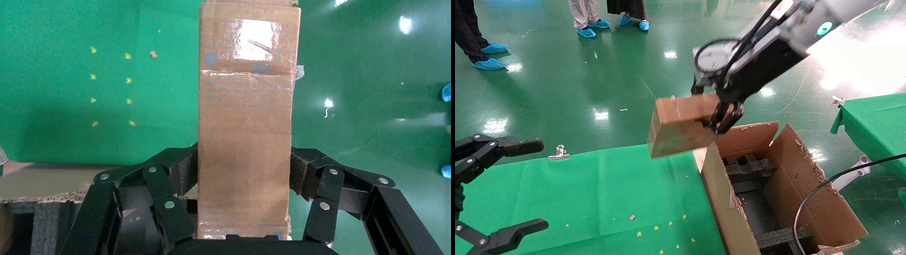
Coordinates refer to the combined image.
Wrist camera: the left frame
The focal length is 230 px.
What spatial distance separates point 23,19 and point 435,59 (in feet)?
3.80

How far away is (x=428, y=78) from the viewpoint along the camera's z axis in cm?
77.2

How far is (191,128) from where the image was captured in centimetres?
57.0

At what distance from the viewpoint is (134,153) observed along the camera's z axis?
1.746 feet

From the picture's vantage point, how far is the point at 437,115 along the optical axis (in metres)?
0.79

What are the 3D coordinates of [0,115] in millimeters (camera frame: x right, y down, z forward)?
(-457, -30, 463)

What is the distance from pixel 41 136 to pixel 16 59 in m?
0.16

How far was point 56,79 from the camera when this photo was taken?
0.49 m

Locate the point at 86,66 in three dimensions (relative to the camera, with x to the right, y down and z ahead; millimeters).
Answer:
(-305, -138, 500)

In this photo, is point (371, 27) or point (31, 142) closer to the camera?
point (31, 142)

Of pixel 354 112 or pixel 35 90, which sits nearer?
pixel 35 90

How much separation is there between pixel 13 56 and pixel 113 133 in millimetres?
243

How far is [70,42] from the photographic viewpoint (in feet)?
1.61

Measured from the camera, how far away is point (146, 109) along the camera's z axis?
54.2 centimetres

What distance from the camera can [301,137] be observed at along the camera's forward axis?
0.66 meters

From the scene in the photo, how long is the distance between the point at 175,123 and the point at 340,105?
481 millimetres

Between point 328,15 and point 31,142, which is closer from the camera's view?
point 31,142
